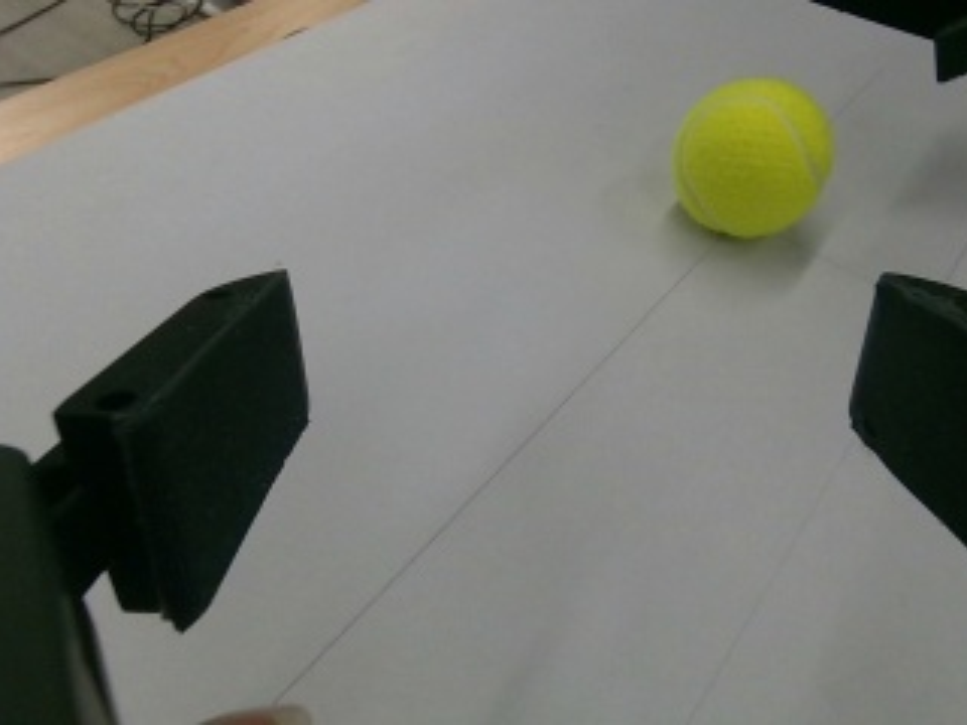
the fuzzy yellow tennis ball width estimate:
6.4 cm
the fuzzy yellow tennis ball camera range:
25.9 cm
